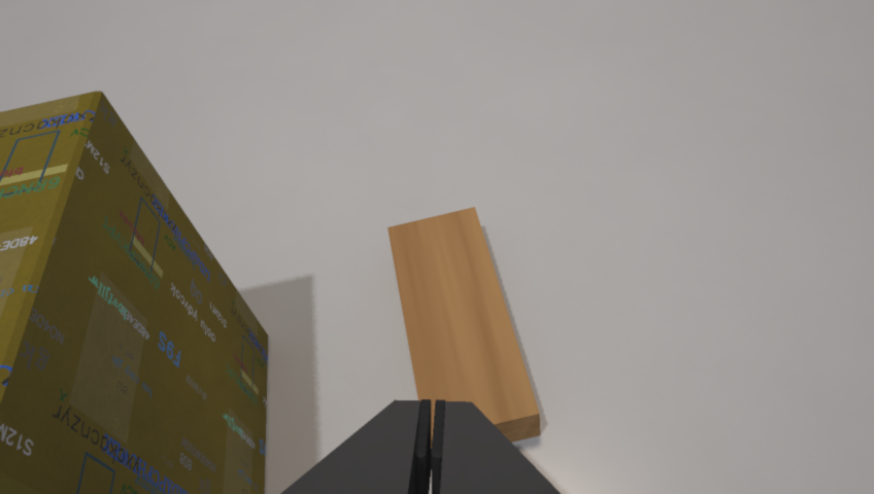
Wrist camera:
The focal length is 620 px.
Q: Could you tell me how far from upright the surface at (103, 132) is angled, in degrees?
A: 0
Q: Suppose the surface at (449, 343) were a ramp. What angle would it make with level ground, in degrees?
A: 0
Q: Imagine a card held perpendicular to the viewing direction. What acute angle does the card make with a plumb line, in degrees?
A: 50
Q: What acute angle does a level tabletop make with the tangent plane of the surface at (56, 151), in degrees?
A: 0
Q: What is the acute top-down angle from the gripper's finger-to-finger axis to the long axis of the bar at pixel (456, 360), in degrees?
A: 77
